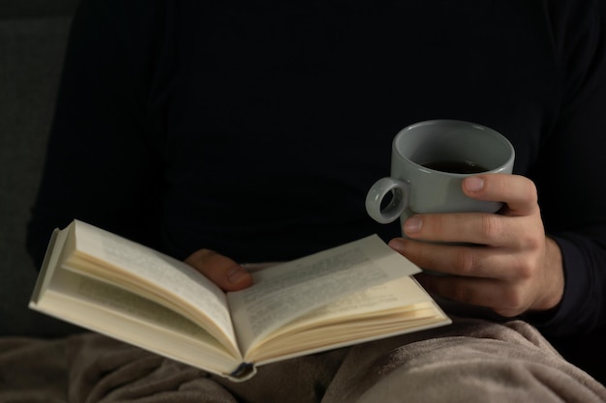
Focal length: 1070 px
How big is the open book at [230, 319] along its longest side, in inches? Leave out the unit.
9.8

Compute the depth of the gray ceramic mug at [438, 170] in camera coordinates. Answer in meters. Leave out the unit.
0.725

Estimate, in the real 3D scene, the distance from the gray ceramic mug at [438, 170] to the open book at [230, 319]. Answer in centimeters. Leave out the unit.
17.4

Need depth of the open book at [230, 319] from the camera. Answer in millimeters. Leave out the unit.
672

